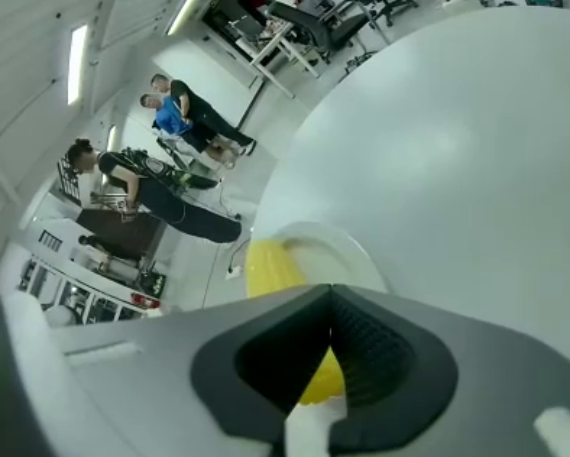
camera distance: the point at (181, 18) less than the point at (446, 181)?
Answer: no
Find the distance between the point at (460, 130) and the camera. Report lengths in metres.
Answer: 0.13 meters
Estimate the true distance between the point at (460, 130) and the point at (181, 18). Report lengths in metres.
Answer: 4.92 meters
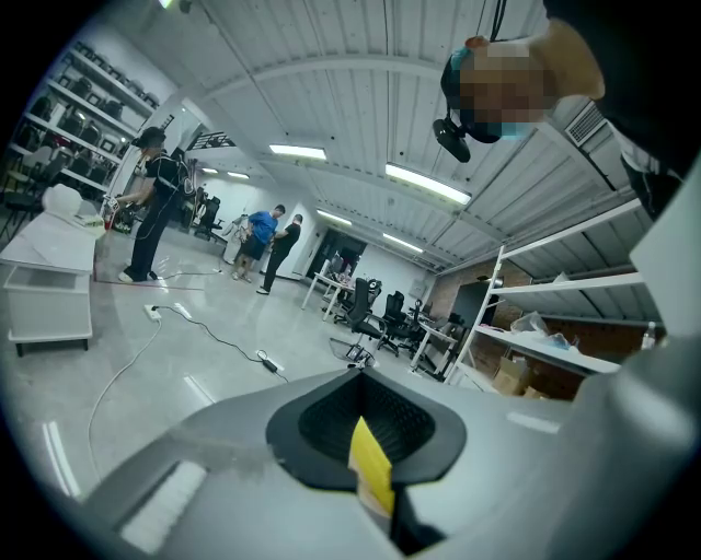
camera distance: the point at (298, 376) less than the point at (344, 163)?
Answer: yes
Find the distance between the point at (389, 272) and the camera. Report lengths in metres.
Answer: 4.33 meters
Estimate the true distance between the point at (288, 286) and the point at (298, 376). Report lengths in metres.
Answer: 3.45 meters
